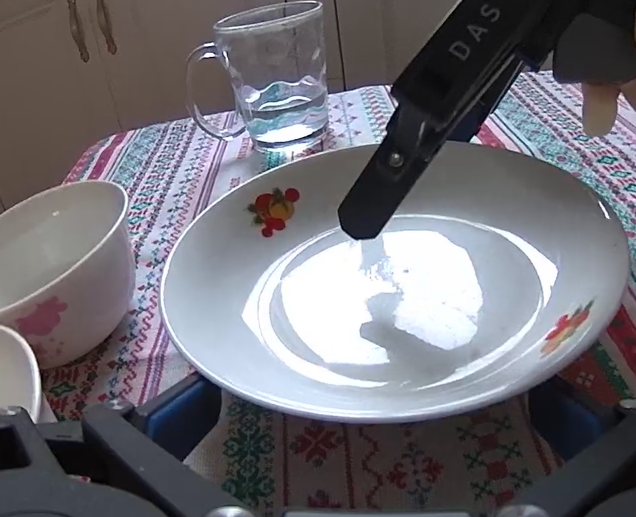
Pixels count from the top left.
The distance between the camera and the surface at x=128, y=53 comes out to 84.1 cm.
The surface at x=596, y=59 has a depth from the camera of 15.8 cm.
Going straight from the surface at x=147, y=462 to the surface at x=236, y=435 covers 9.9 cm.
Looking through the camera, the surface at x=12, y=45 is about 79.9 cm away.
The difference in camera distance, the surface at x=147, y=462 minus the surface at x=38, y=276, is -16.8 cm.
